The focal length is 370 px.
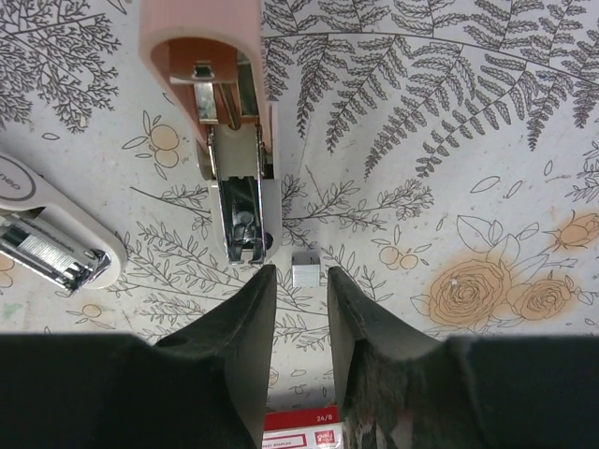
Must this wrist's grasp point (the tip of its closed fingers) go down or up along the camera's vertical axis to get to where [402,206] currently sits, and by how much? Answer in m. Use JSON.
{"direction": "up", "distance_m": 0.028}

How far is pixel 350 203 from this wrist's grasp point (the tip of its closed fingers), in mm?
36

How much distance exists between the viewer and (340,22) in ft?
0.396

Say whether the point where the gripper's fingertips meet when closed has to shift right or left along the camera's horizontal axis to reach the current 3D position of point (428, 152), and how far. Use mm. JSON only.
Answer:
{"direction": "right", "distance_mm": 50}

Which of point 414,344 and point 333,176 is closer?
point 414,344

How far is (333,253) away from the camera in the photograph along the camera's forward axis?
163 millimetres

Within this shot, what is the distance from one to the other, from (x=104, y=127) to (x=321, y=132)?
0.079 metres

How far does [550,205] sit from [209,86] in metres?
0.149

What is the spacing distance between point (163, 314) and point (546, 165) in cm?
18.1

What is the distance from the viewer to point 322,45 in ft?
0.405

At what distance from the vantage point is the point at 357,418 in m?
0.062

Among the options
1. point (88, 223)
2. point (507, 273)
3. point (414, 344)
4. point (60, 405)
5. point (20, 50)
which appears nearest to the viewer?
point (60, 405)

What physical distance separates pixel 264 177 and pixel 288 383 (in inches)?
5.03

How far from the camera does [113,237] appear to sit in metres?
0.151

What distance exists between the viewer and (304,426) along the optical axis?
7.56 inches

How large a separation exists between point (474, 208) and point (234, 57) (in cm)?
12.6

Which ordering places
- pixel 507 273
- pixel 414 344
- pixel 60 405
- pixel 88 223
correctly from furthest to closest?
1. pixel 507 273
2. pixel 88 223
3. pixel 414 344
4. pixel 60 405

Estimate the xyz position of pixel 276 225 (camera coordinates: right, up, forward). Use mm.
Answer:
(-11, 1, 153)

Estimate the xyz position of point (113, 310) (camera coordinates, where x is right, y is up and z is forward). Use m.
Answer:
(-0.089, -0.038, 0.171)

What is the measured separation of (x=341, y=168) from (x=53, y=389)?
0.411 ft

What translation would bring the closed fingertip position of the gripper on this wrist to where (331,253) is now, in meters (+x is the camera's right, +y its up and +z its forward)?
(0.014, 0.007, 0.014)

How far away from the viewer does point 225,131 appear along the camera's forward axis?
0.114 meters

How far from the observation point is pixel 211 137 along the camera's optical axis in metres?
0.113

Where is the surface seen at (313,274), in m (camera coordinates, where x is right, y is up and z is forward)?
(0.004, -0.020, 0.158)

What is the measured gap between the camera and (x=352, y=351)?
71 millimetres

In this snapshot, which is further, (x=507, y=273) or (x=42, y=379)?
(x=507, y=273)

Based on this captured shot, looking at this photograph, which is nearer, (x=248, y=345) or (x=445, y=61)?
(x=248, y=345)
